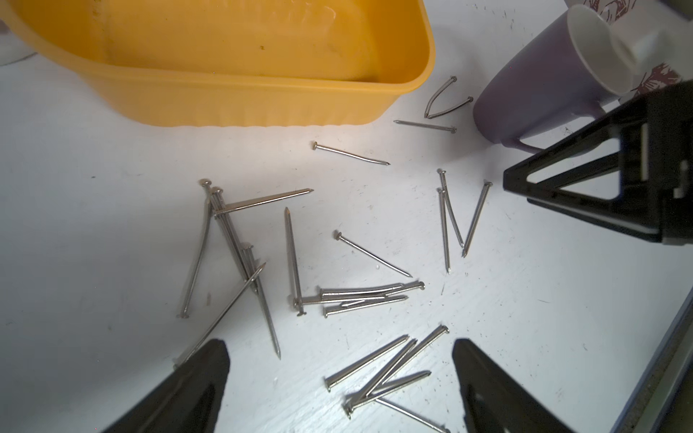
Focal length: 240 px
Where do I need to move, side to side and up and down, to be pointing at the purple mug at pixel (532, 90)?
Answer: 6.8 inches to the right, 3.2 inches up
Would you say the nails at pixel (360, 300) is less than 2 inches from the gripper's fingertips? Reply YES or NO.
Answer: NO
Say the move that gets the fingers lined up with the storage box at pixel (243, 97).
Answer: 2.4 inches to the left, 3.1 inches up
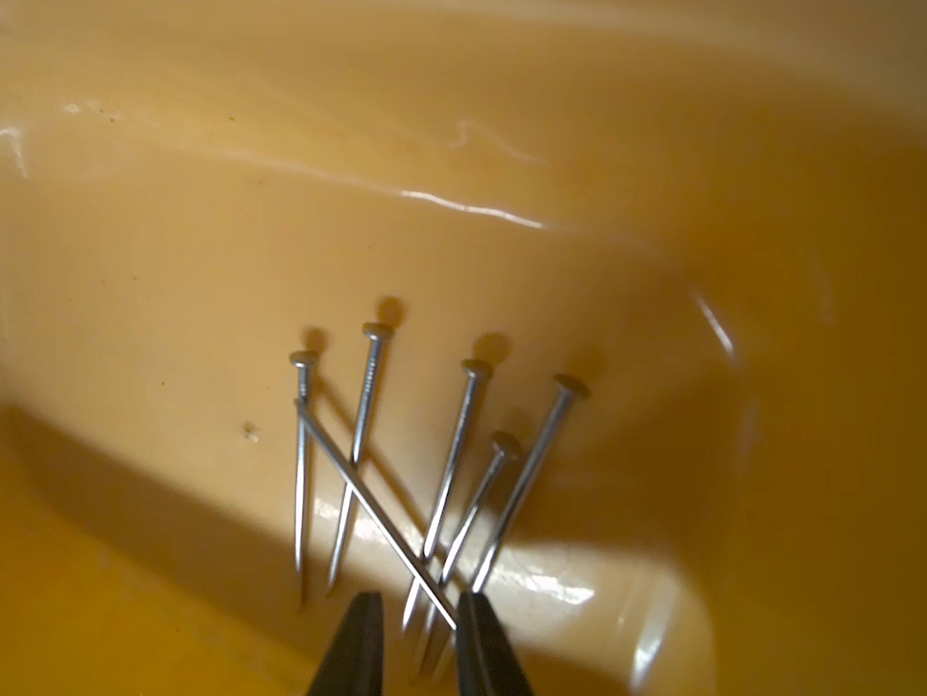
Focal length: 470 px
Where do I need to move, side to side and up and down, to be pointing at the yellow storage box at pixel (180, 150)?
Answer: 2.3 inches to the left, 3.0 inches up
